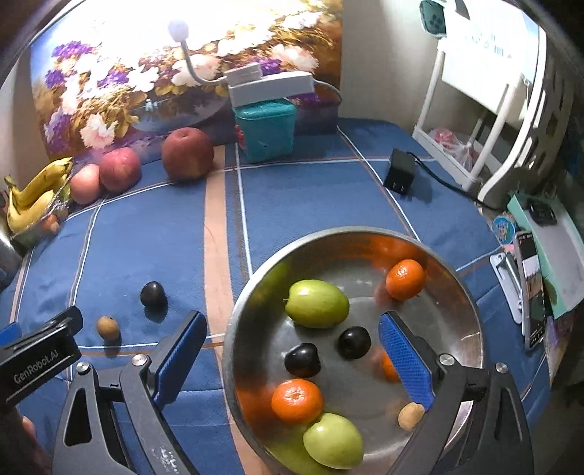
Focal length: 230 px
please estimate depth for the round stainless steel bowl @ <365, 238>
Reply in plain English.
Answer:
It's 20.9 cm away.
The small tan fruit @ <411, 415> or pixel <168, 148>: which one is farther away from the camera? Reply in plain English.
Answer:
Pixel <168, 148> lies farther out.
How far apart are the small tan fruit @ <411, 415> and the round stainless steel bowl @ <365, 238> in real space, point to point? Reply in plain English.
Answer:
It comes to 17.1 cm.
